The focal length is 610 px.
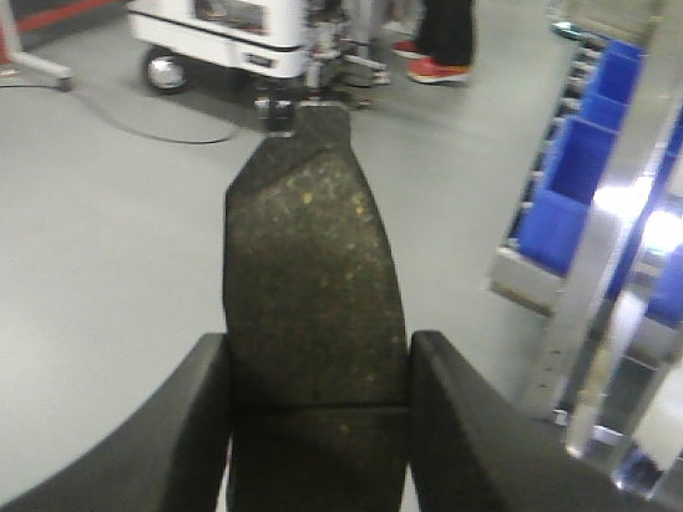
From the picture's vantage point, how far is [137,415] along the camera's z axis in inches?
3.57

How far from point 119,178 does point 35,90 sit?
77.0 centimetres

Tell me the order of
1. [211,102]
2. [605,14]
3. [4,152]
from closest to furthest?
[605,14]
[4,152]
[211,102]

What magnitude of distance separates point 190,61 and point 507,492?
2560mm

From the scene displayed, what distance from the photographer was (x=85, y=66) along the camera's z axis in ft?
8.442

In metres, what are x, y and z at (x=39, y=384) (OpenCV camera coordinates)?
(-0.647, 0.274, 1.323)

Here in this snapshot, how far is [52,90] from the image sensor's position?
238.2cm

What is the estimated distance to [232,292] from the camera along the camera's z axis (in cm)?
11.5

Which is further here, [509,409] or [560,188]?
[560,188]

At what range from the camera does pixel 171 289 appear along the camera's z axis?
1.571 m

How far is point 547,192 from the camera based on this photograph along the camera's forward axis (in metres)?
1.102

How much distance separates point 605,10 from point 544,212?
37.5 centimetres

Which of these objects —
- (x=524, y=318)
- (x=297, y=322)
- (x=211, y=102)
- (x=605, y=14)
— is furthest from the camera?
(x=211, y=102)

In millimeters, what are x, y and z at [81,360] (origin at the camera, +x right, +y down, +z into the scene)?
(-581, 234, 1379)

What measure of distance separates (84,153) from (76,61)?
2.604 feet

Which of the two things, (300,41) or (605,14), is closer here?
(605,14)

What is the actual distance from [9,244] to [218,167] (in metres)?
0.672

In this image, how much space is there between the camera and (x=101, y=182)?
1.928 metres

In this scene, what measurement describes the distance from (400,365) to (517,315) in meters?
1.546

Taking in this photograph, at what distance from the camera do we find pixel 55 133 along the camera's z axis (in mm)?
2138

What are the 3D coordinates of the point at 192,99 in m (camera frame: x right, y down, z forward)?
(-0.594, -0.625, 2.400)

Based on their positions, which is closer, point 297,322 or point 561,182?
point 297,322

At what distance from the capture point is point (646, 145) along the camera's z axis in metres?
0.893
